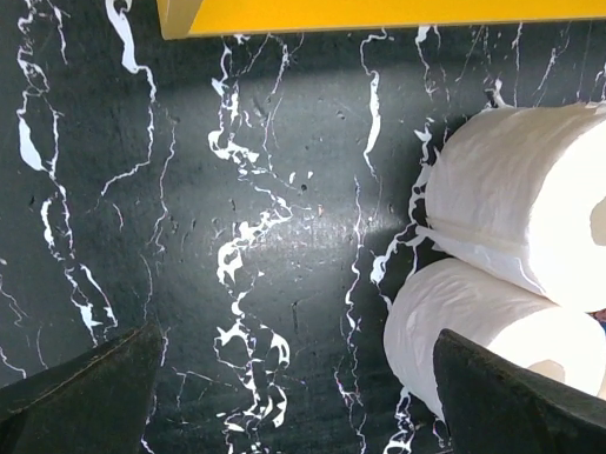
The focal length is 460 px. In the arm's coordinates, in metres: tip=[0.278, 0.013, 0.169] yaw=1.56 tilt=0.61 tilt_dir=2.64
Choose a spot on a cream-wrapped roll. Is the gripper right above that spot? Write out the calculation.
Cream-wrapped roll: pixel (550, 339)
Going straight down, the gripper lands at: (222, 230)
Gap right in the picture ≈ 0.166 m
Gap up in the picture ≈ -0.052 m
Picture right, in the arm's axes = (cos(yaw), sin(yaw)) = (cos(1.56), sin(1.56)) = (0.011, 1.000)
Picture up, in the arm's axes = (-sin(yaw), cos(yaw)) = (-1.000, 0.011)
Move = gap right * picture right + gap up * picture up = 0.166 * (0.011, 1.000) + (-0.052) * (-1.000, 0.011) = (0.054, 0.165) m
Goal = tip + move = (0.278, 0.013) + (0.054, 0.165) = (0.332, 0.178) m
Length of the move = sqrt(0.054^2 + 0.165^2) = 0.174 m
Lined up (within 0.02 m)? 0.174 >= 0.02, so no
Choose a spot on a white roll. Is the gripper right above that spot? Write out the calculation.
White roll: pixel (560, 200)
Going straight down, the gripper lands at: (222, 230)
Gap right in the picture ≈ 0.153 m
Gap up in the picture ≈ 0.028 m
Picture right, in the arm's axes = (cos(yaw), sin(yaw)) = (cos(1.56), sin(1.56)) = (0.011, 1.000)
Picture up, in the arm's axes = (-sin(yaw), cos(yaw)) = (-1.000, 0.011)
Move = gap right * picture right + gap up * picture up = 0.153 * (0.011, 1.000) + 0.028 * (-1.000, 0.011) = (-0.026, 0.153) m
Goal = tip + move = (0.278, 0.013) + (-0.026, 0.153) = (0.252, 0.166) m
Length of the move = sqrt((-0.026)^2 + 0.153^2) = 0.155 m
Lined up (within 0.02 m)? 0.155 >= 0.02, so no
